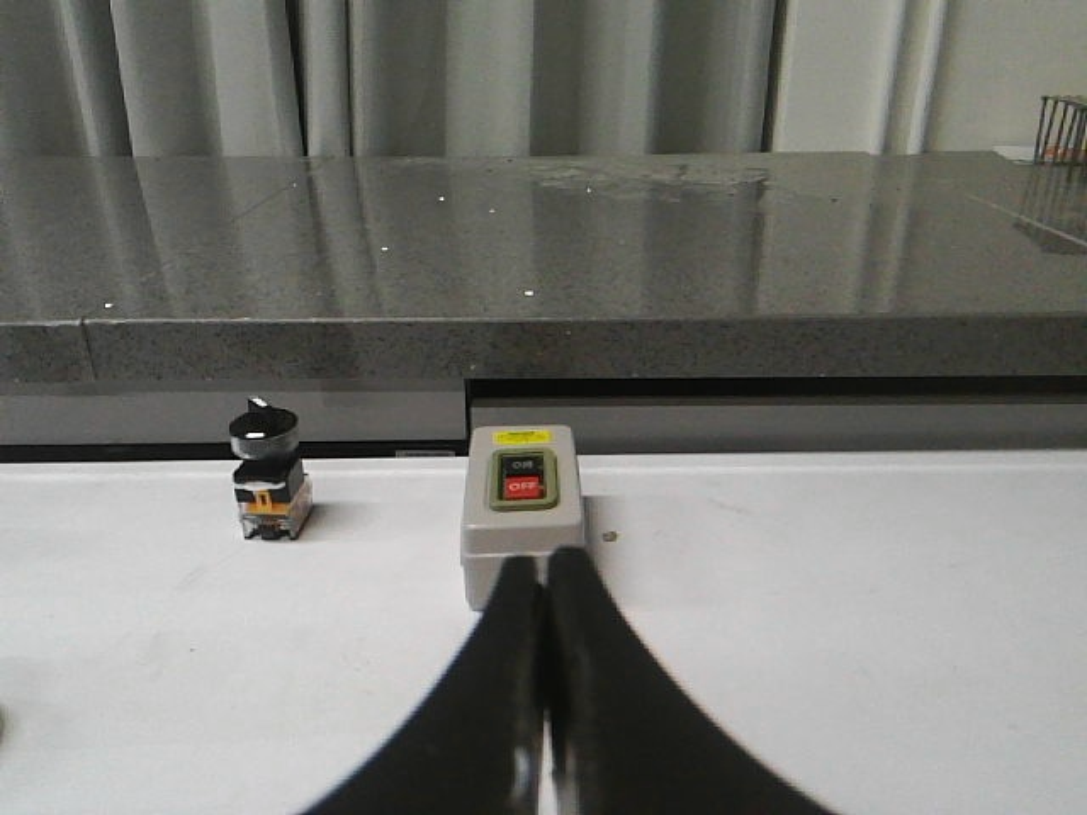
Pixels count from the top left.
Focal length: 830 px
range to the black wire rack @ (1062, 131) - 103.7 centimetres
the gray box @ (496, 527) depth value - 39.0 centimetres
